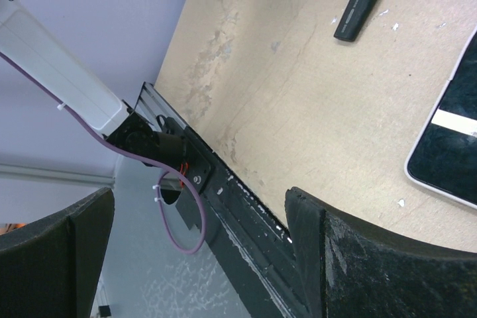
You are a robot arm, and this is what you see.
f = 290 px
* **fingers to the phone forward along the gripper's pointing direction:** 5.5 centimetres.
